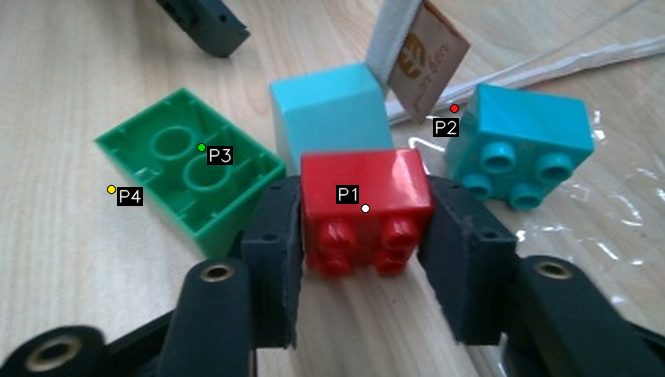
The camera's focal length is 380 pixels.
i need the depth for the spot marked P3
111mm
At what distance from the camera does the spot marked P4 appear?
129mm
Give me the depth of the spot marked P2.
152mm
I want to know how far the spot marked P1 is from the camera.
78mm
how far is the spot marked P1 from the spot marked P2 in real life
93mm
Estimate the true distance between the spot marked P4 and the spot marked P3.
43mm
